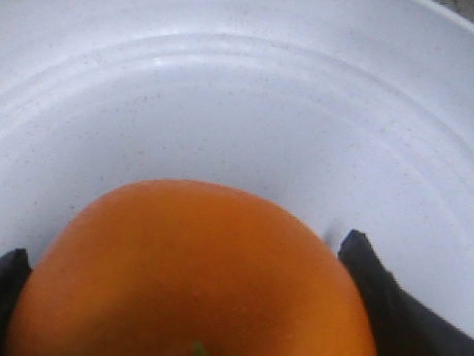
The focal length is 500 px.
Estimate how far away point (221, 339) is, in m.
0.077
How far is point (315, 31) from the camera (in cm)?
15.6
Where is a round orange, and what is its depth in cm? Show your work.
Position in the image: (168, 267)
Endpoints: (12, 315), (366, 315)
Size in the image = 366 - 12 = 354 px
Physical size ≈ 6.3 cm
Distance = focal length · physical size / size in the image = 500 · 6.3 / 354 = 8.9 cm
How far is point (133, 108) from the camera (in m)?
0.163
